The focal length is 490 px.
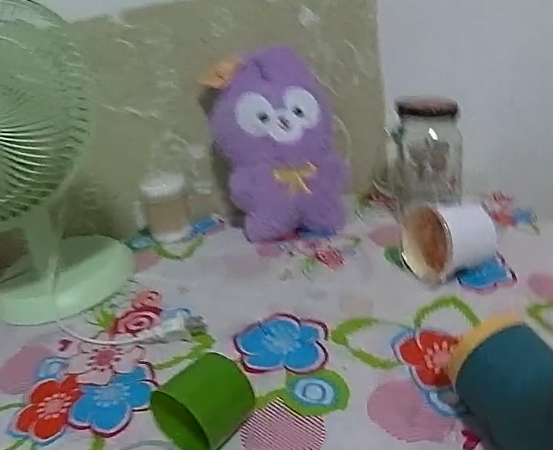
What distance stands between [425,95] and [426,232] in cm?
28.7

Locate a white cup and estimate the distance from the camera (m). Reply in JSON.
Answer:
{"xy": [448, 239], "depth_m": 0.406}

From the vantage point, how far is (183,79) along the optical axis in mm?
563

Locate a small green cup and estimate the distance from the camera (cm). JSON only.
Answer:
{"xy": [204, 404], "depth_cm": 25.7}

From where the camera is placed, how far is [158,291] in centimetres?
46.7

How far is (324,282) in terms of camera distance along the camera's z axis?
45.4 centimetres

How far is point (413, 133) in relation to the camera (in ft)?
1.69

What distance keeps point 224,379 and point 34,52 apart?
28.9cm

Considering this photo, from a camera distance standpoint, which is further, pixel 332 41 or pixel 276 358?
pixel 332 41

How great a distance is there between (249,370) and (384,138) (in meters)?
0.42

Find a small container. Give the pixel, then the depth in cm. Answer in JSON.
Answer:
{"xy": [165, 207], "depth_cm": 56.0}

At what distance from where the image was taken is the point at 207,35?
0.55 meters

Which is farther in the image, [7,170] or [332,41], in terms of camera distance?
[332,41]

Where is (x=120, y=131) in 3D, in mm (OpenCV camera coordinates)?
(-184, -119, 563)

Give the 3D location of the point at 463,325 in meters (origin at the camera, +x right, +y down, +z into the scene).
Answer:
(0.155, 0.076, 0.372)

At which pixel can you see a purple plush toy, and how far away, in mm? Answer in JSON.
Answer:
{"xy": [283, 144], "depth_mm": 519}

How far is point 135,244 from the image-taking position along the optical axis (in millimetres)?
581

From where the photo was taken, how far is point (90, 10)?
50.2cm

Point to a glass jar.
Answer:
(428, 152)

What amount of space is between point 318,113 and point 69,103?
10.89 inches

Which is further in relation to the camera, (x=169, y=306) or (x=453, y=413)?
(x=169, y=306)

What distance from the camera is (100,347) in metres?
0.39
